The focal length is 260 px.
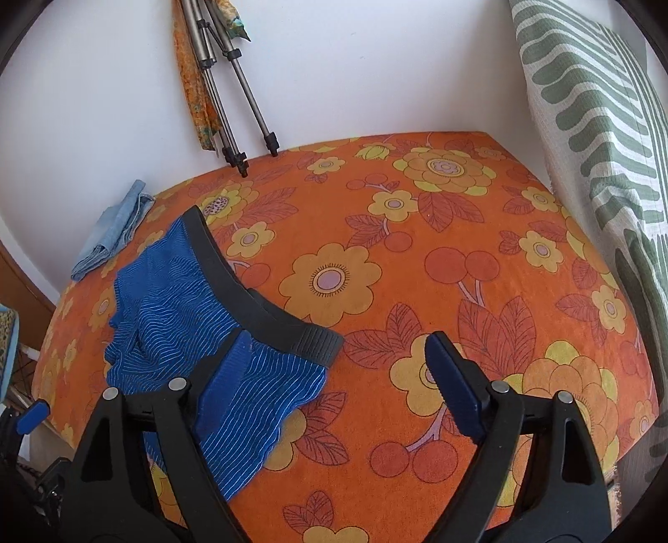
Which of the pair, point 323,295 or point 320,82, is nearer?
point 323,295

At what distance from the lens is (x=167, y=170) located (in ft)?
1.761

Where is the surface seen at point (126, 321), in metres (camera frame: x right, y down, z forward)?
(-0.300, 0.083, 0.272)

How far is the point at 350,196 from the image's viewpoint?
364 millimetres

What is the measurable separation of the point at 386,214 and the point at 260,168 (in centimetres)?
31.1

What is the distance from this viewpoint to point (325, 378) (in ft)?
0.601

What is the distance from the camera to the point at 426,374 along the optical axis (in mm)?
184

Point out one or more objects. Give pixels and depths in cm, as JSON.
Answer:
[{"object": "shorts", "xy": [175, 318], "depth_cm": 25.9}]

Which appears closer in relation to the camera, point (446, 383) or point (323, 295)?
point (446, 383)

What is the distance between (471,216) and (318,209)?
0.685 ft

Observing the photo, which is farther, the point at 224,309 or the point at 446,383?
the point at 224,309

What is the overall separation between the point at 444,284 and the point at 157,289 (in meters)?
0.359

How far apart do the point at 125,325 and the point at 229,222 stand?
0.745 ft

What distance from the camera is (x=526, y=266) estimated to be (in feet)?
0.756

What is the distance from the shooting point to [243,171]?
0.469 meters

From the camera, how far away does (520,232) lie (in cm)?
26.4

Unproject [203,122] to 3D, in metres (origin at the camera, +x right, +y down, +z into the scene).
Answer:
(-0.276, -0.295, 0.429)

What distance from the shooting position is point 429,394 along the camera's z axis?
173 mm
